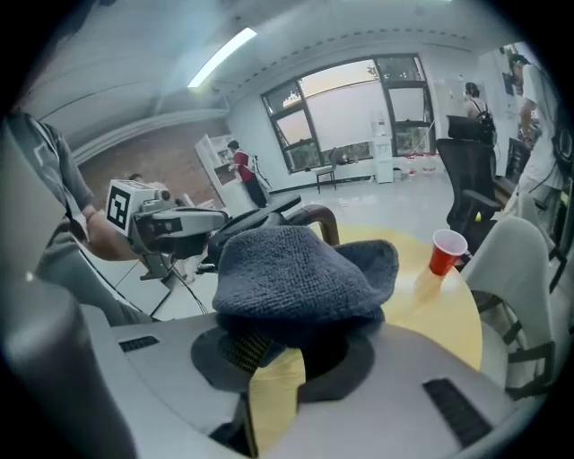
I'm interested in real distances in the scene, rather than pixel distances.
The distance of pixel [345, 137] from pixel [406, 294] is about three hundred thirty-eight centimetres.
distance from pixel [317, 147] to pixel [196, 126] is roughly two hundred eighty-three centimetres
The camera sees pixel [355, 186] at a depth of two hundred fifty-three centimetres.
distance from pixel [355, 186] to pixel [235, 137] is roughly three hundred thirty-two centimetres
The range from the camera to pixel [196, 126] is two hundred twenty-one centimetres.
